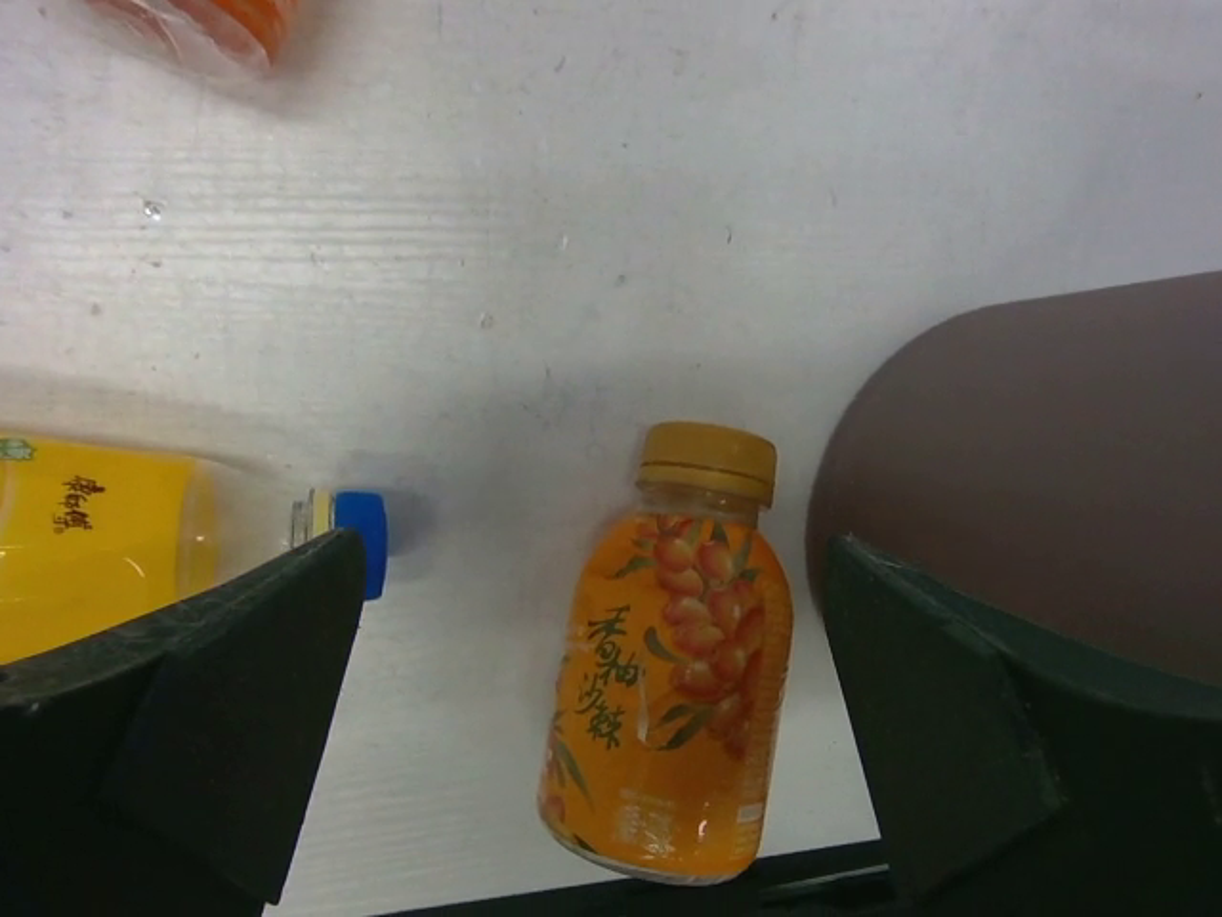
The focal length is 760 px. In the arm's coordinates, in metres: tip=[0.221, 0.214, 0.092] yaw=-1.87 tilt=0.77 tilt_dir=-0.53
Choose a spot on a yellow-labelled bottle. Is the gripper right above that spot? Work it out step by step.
Yellow-labelled bottle: at (111, 533)
Spot straight below the gripper: (535, 482)
Error right in the image: about -0.102 m
Error up in the image: about -0.001 m
Image right, in the arm's axes = (cos(yaw), sin(yaw)) = (cos(-1.87), sin(-1.87)) = (-0.295, -0.956)
Image up, in the arm's axes = (-sin(yaw), cos(yaw)) = (0.956, -0.295)
Move = error right * image right + error up * image up = -0.102 * (-0.295, -0.956) + (-0.001) * (0.956, -0.295) = (0.029, 0.098) m
Goal = tip + move = (0.221, 0.214) + (0.029, 0.098) = (0.250, 0.312) m
Length of the move = sqrt(0.029^2 + 0.098^2) = 0.102 m
Lined up (within 0.02 m)? 0.102 >= 0.02, so no
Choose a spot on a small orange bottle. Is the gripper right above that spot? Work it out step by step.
Small orange bottle: at (680, 625)
Spot straight below the gripper: (535, 482)
Error right in the image: about 0.029 m
Error up in the image: about -0.030 m
Image right, in the arm's axes = (cos(yaw), sin(yaw)) = (cos(-1.87), sin(-1.87)) = (-0.295, -0.956)
Image up, in the arm's axes = (-sin(yaw), cos(yaw)) = (0.956, -0.295)
Move = error right * image right + error up * image up = 0.029 * (-0.295, -0.956) + (-0.030) * (0.956, -0.295) = (-0.037, -0.019) m
Goal = tip + move = (0.221, 0.214) + (-0.037, -0.019) = (0.184, 0.195) m
Length of the move = sqrt((-0.037)^2 + (-0.019)^2) = 0.042 m
Lined up (within 0.02 m)? 0.042 >= 0.02, so no
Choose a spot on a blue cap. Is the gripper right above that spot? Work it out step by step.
Blue cap: at (358, 511)
Spot straight below the gripper: (535, 482)
Error right in the image: about -0.051 m
Error up in the image: about -0.002 m
Image right, in the arm's axes = (cos(yaw), sin(yaw)) = (cos(-1.87), sin(-1.87)) = (-0.295, -0.956)
Image up, in the arm's axes = (-sin(yaw), cos(yaw)) = (0.956, -0.295)
Move = error right * image right + error up * image up = -0.051 * (-0.295, -0.956) + (-0.002) * (0.956, -0.295) = (0.013, 0.049) m
Goal = tip + move = (0.221, 0.214) + (0.013, 0.049) = (0.234, 0.263) m
Length of the move = sqrt(0.013^2 + 0.049^2) = 0.051 m
Lined up (within 0.02 m)? 0.051 >= 0.02, so no
